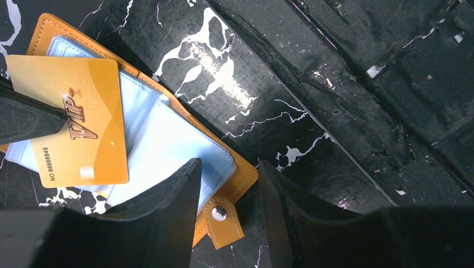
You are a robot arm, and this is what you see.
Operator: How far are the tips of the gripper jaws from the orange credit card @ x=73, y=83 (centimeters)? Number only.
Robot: 10.4
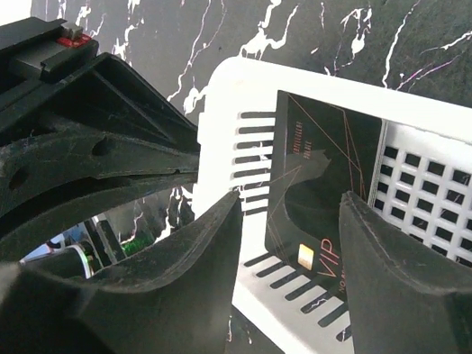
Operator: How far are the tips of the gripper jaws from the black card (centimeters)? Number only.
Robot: 3.0
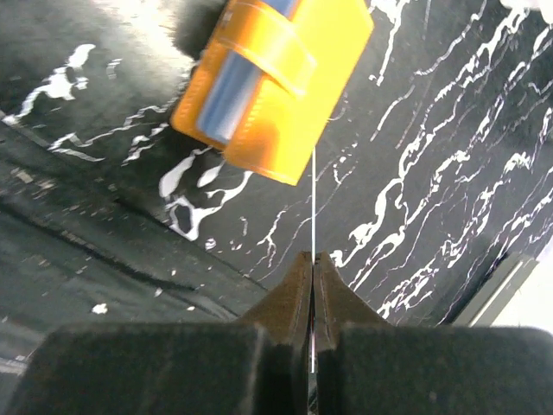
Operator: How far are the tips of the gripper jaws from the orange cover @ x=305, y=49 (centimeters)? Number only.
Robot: 9.2
